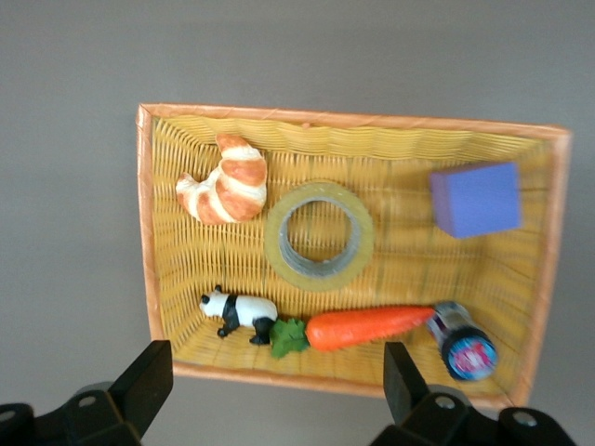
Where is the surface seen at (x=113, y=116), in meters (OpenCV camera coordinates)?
(-0.211, -0.125, 0.405)

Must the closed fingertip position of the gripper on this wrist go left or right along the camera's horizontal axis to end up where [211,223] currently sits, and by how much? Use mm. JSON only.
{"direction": "left", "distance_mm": 84}

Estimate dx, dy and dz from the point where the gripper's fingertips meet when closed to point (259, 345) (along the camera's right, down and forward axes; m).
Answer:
(-0.036, 0.073, 0.247)

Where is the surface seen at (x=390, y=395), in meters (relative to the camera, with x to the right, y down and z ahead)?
(0.035, 0.065, 0.138)

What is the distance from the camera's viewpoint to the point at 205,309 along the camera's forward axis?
1.343 ft

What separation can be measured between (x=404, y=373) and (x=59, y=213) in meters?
0.457

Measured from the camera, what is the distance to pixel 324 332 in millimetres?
399

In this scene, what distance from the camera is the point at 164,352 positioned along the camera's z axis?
14.3cm

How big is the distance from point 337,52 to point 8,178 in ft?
1.353

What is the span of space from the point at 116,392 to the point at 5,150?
1.466 feet

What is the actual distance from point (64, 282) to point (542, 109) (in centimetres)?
58.7

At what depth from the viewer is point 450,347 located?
338 millimetres

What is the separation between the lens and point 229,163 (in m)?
0.358

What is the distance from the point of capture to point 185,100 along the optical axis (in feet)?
1.297

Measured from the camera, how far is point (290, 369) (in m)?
0.392

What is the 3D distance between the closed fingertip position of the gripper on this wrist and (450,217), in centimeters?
23.6

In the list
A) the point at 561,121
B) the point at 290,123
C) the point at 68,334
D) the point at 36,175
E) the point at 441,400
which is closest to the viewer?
the point at 441,400

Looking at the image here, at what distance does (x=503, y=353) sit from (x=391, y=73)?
0.316 meters

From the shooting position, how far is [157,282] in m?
0.382

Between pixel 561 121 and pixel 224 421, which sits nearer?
pixel 561 121

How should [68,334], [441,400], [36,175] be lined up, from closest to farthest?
[441,400], [36,175], [68,334]

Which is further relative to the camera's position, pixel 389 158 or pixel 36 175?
pixel 36 175

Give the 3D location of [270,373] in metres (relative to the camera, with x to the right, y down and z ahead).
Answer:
(-0.033, 0.158, 0.388)

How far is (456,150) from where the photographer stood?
1.178 feet

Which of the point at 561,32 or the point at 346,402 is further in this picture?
the point at 346,402

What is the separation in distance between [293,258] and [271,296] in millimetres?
67

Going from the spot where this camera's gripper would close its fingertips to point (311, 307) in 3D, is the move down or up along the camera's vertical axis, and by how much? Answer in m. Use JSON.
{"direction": "down", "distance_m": 0.033}
